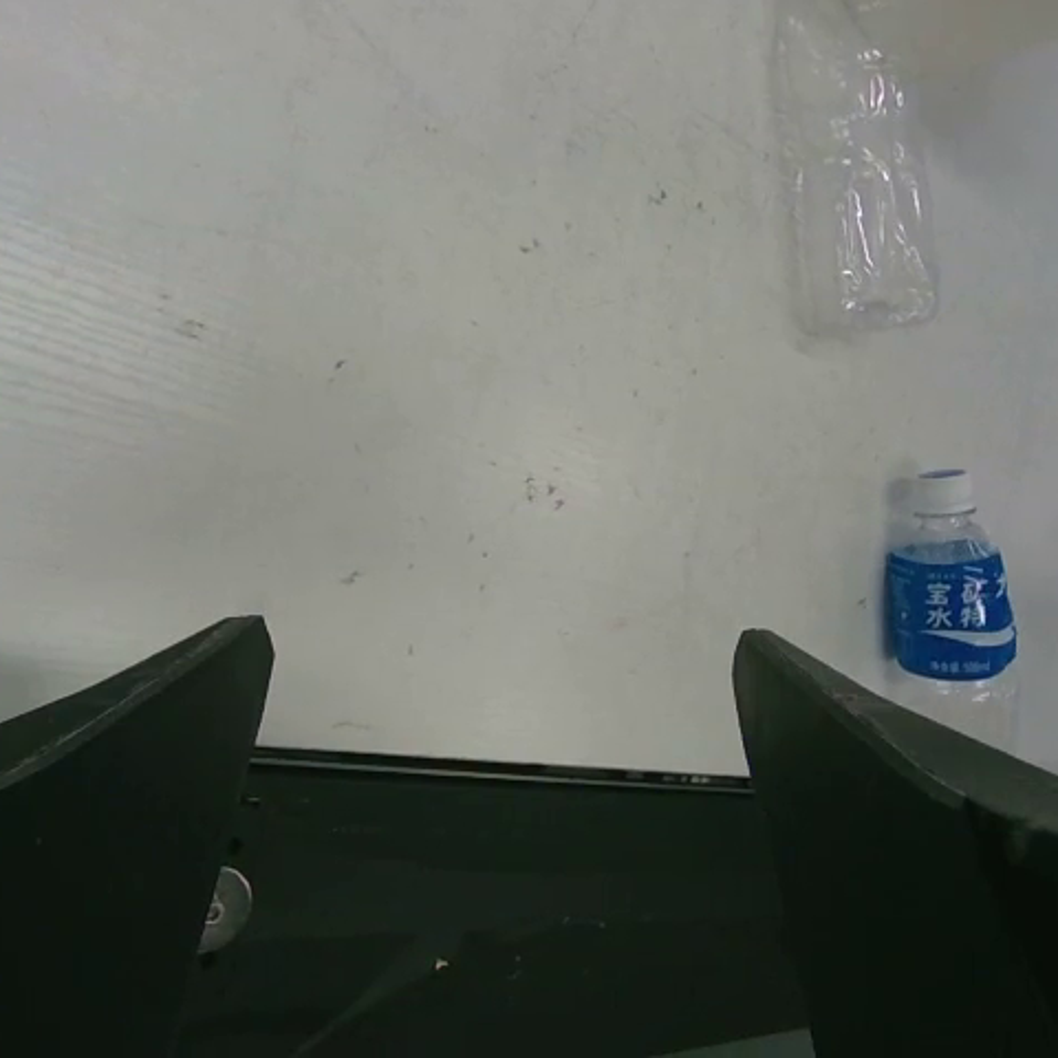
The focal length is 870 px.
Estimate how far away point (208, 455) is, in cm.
29.7
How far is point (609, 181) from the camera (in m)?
0.384
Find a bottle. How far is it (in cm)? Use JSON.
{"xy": [951, 596], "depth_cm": 49.4}
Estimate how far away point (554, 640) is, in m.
0.387
